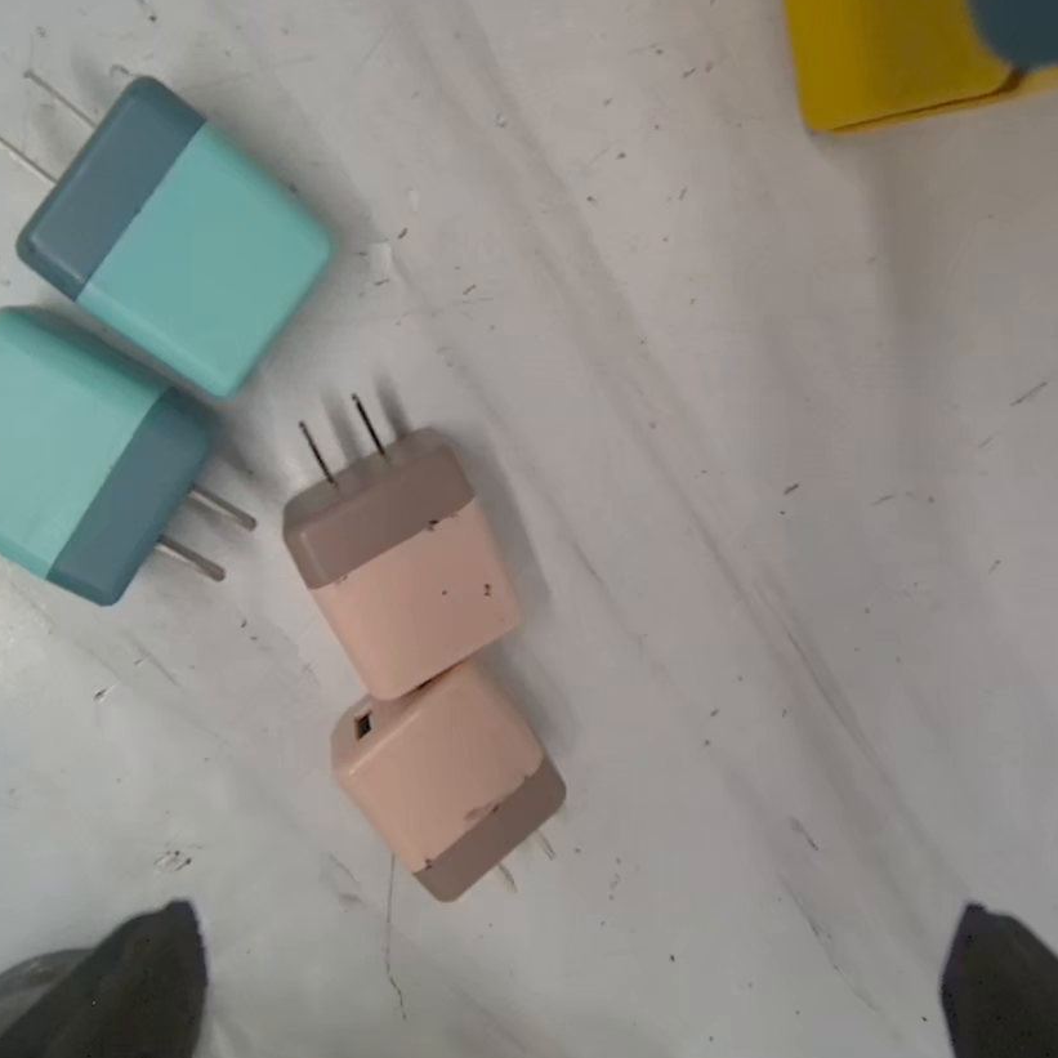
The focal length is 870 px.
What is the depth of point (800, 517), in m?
0.253
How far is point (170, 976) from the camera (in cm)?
8.8
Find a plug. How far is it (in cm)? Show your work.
Pixel: (388, 536)
Endpoints: (307, 584), (472, 493)
Size in the image = sqrt((472 - 307)^2 + (584 - 493)^2) = 188 px
Actual size ≈ 4.0 cm
Distance = focal length * actual size / size in the image = 870 * 4.0 / 188 = 18.5 cm
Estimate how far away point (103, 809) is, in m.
0.207
